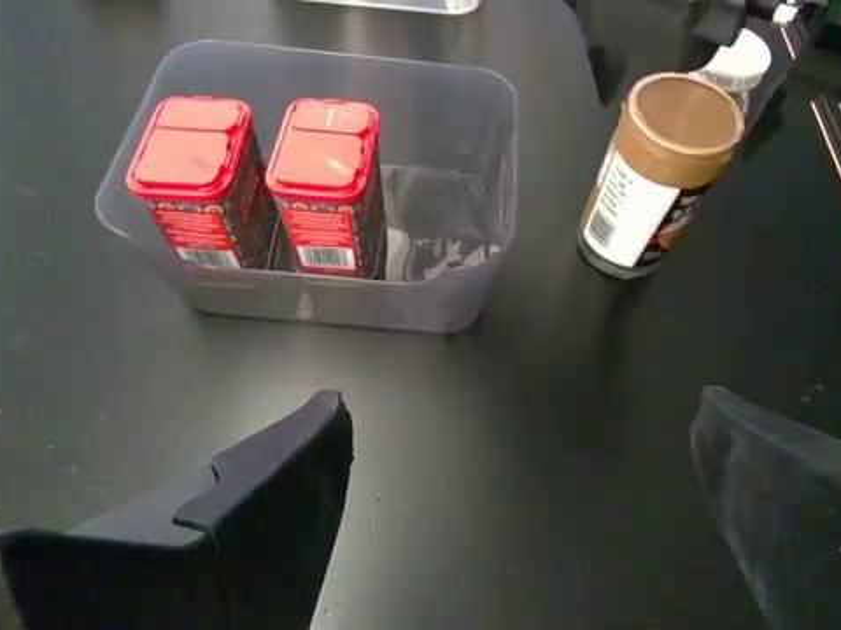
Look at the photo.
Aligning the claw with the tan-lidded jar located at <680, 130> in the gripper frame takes 9.5 centimetres to the right and 4.8 centimetres up.
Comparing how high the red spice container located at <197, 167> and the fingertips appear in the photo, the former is higher.
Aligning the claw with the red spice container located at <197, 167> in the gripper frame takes 14.0 centimetres to the left and 3.3 centimetres up.
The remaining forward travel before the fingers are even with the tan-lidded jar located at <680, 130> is 20.4 centimetres.
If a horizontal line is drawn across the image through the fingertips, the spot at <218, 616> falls below it.
